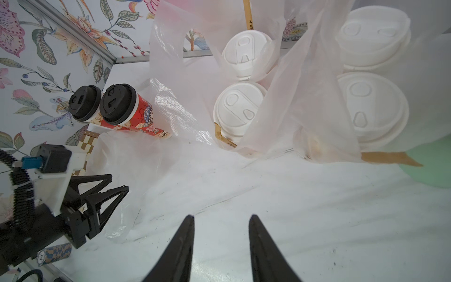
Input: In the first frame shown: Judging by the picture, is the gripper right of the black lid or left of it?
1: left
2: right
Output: 2
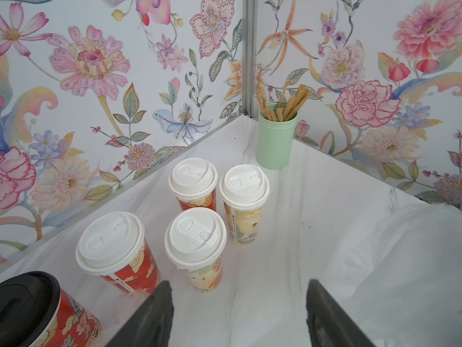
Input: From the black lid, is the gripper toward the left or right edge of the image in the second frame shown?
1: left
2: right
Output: 2
